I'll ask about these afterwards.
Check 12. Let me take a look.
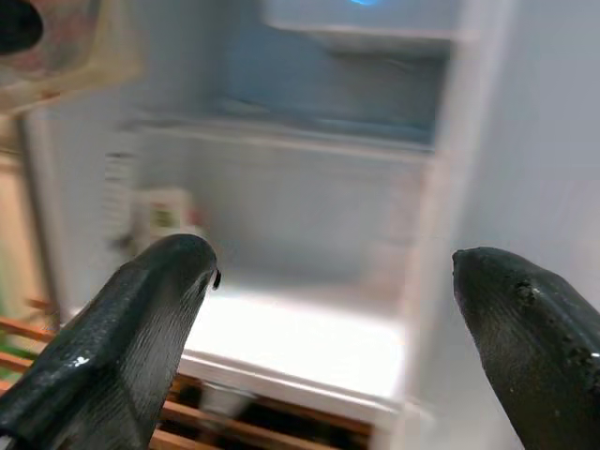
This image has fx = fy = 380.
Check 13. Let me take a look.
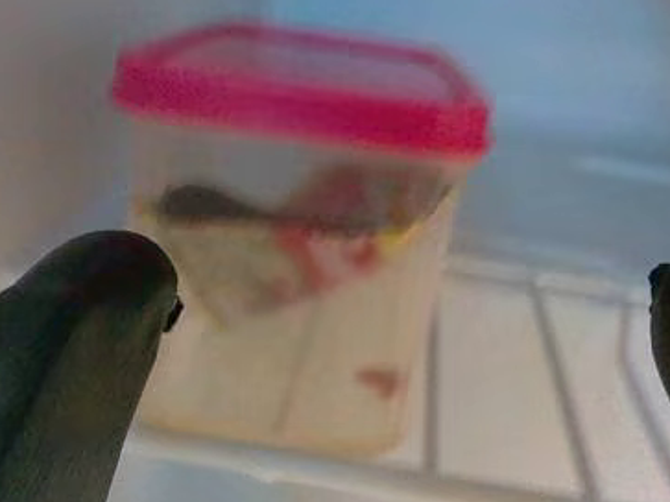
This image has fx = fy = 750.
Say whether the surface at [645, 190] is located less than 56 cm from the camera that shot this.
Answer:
yes
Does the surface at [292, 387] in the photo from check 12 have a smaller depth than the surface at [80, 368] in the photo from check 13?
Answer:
no
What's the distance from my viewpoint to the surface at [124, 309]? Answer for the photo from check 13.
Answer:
8.7 cm
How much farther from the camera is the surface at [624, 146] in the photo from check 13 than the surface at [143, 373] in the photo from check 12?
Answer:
26.6 cm
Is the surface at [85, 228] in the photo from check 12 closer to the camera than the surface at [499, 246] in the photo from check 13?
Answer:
no
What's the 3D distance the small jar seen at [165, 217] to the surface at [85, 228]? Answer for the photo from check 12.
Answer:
8.4 cm
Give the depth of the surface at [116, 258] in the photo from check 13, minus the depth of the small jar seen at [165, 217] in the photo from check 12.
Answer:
-35.0 cm
